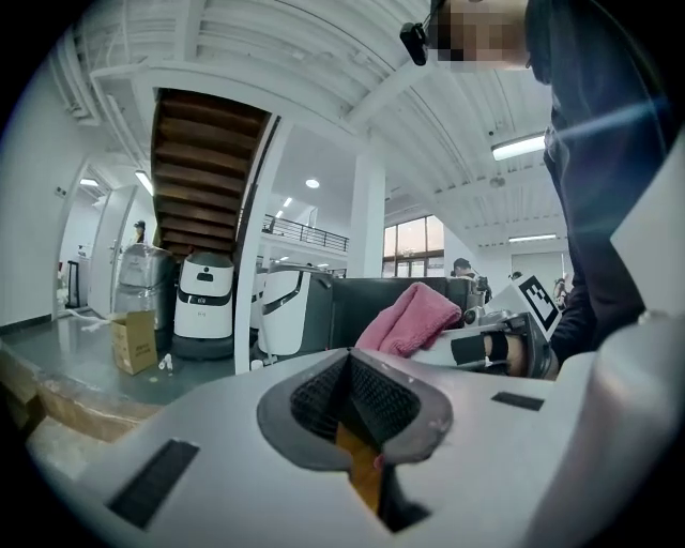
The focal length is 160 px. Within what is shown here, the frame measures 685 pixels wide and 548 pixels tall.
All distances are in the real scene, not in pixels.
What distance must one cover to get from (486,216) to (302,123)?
382.9 centimetres

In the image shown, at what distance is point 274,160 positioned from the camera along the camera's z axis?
109.3 cm

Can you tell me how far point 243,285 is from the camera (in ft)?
3.206

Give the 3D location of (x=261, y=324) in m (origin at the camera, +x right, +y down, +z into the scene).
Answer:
(-0.774, 0.501, 1.323)

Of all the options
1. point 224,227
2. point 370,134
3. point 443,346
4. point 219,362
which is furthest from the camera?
point 224,227

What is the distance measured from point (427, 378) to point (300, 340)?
153.6 centimetres

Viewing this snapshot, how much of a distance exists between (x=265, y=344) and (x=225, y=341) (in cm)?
56.2

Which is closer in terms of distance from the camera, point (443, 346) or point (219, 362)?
point (443, 346)

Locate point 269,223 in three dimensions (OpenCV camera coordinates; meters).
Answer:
(-3.378, -2.014, 6.469)

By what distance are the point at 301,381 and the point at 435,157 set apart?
2.527 meters

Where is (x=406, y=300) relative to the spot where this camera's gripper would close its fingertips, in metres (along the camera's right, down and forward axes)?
(0.037, -0.030, 0.009)

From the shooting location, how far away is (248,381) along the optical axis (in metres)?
0.064

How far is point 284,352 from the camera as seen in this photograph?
130.5cm

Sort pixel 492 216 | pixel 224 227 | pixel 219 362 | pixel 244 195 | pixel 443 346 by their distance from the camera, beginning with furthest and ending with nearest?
pixel 492 216, pixel 224 227, pixel 244 195, pixel 219 362, pixel 443 346

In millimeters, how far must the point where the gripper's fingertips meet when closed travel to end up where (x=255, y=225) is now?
1182

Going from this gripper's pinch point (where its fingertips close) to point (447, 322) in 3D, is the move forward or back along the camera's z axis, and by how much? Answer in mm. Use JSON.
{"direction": "back", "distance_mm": 21}

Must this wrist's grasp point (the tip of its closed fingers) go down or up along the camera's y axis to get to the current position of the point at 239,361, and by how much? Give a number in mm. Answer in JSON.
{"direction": "down", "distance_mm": 583}

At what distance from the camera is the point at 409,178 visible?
190.0 cm

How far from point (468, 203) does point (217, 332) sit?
14.039 ft

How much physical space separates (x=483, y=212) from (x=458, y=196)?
1.184 meters

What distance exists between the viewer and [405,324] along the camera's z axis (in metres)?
0.108

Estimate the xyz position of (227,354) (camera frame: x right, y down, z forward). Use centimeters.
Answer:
(-125.3, 89.4, 135.0)

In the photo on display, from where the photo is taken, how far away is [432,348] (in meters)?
0.097

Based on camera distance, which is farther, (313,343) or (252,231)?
(313,343)

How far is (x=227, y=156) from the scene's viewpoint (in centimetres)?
137.2

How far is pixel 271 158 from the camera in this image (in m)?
1.077

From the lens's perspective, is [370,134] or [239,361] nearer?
[239,361]
